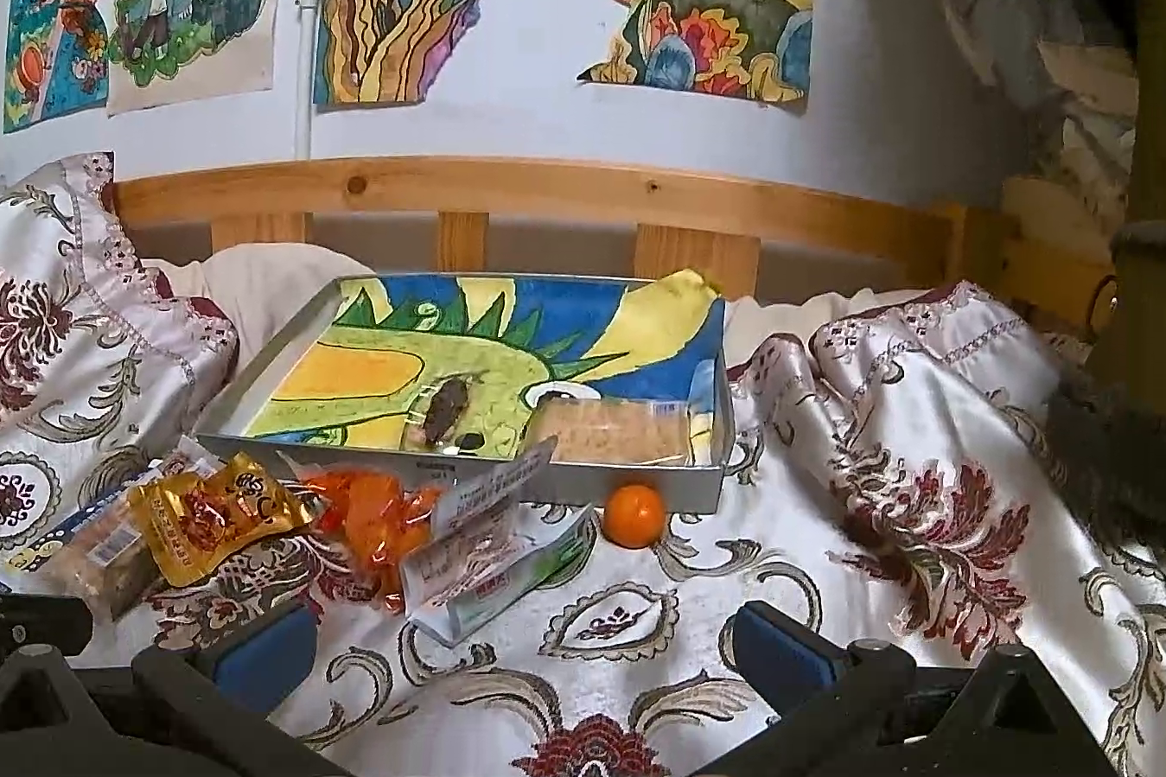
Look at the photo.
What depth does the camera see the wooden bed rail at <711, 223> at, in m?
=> About 0.557 m
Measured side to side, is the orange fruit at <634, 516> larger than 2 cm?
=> Yes
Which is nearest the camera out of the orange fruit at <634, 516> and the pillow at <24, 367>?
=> The orange fruit
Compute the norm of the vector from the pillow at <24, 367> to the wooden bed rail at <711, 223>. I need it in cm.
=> About 62.5 cm
